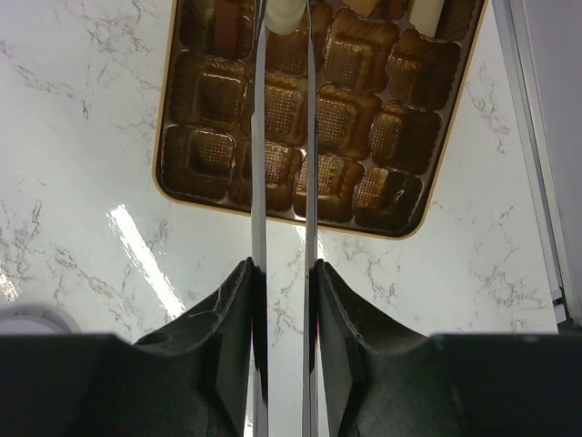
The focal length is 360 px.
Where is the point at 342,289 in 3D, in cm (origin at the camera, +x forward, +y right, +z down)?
(10.9, 1.6, 2.2)

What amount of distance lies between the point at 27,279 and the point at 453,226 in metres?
0.352

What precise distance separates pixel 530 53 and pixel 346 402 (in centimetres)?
36.7

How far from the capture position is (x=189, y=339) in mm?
72

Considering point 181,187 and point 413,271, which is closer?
point 181,187

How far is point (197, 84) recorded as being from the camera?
0.246 meters

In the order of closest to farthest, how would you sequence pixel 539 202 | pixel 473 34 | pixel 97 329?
pixel 473 34, pixel 97 329, pixel 539 202

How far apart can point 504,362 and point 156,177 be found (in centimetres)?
21.2

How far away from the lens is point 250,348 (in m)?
0.125

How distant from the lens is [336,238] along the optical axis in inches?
11.78

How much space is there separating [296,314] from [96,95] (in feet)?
0.762

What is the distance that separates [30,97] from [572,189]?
47.2 cm

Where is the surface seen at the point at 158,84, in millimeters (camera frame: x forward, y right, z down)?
(254, -94, -97)

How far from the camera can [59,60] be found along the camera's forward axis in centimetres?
24.2

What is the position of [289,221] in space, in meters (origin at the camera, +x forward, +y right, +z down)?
(0.232, 0.000, 0.002)

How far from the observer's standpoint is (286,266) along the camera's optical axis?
300 millimetres

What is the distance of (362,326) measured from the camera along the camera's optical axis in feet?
0.267

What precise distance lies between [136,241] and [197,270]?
0.053 m

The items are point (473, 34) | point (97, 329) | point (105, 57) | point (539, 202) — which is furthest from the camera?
point (539, 202)

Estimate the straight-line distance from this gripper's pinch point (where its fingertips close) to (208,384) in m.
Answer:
0.088

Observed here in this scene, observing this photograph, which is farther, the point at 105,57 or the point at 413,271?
the point at 413,271

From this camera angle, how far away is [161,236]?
0.281 metres

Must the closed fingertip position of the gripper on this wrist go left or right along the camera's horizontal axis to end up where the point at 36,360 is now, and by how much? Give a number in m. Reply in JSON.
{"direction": "left", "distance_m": 0.022}

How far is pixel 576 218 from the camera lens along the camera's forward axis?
357 millimetres

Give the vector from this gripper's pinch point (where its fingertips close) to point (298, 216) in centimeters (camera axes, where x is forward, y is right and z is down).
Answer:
(8.3, 0.8, -2.3)

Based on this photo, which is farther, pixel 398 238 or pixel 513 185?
pixel 513 185

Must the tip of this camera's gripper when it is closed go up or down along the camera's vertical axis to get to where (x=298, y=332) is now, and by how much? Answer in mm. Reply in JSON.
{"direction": "down", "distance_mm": 80}
